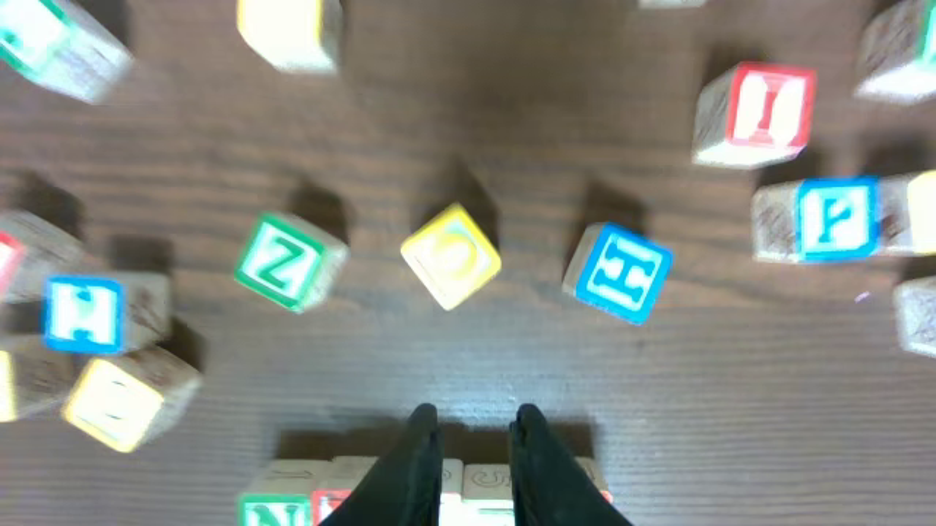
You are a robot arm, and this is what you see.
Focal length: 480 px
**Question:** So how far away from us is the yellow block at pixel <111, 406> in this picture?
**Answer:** The camera is 19.1 cm from the yellow block at pixel <111, 406>.

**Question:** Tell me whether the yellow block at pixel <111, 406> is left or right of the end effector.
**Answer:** Should be left.

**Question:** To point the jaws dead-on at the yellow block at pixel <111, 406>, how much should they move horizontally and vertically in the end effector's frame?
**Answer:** Aligning the claw with the yellow block at pixel <111, 406> in the gripper frame takes 14.5 cm to the left and 6.4 cm down.

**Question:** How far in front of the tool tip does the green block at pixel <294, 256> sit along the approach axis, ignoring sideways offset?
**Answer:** 9.7 cm.

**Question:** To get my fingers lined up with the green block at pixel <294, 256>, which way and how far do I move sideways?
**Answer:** 6.9 cm to the left or so.

